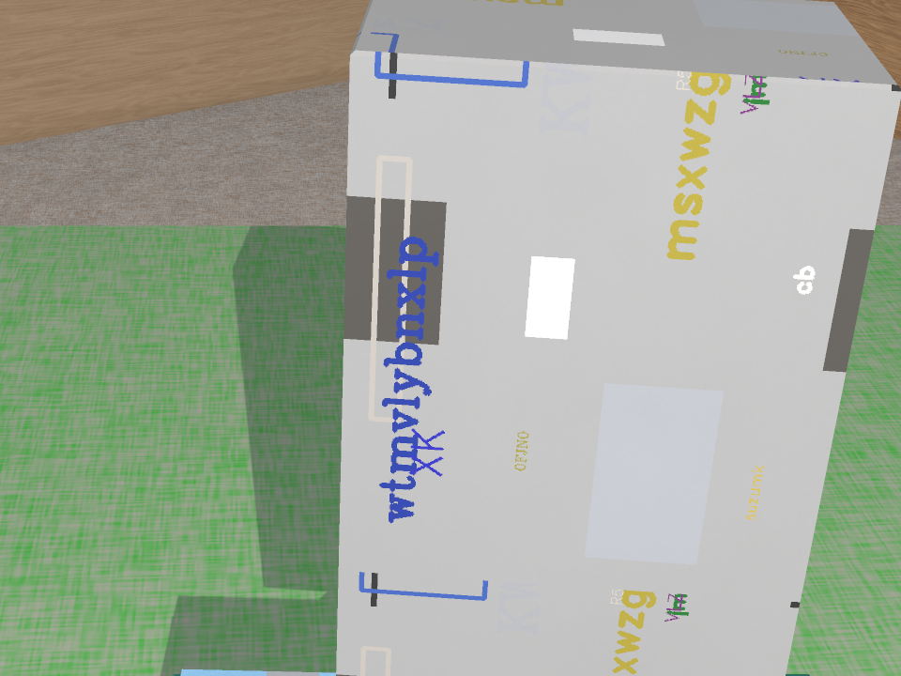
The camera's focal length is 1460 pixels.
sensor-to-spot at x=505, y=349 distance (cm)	29.0
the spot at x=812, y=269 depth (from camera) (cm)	27.9
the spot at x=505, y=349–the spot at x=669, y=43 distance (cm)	6.7
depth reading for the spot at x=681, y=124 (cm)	26.7
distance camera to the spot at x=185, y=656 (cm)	62.6
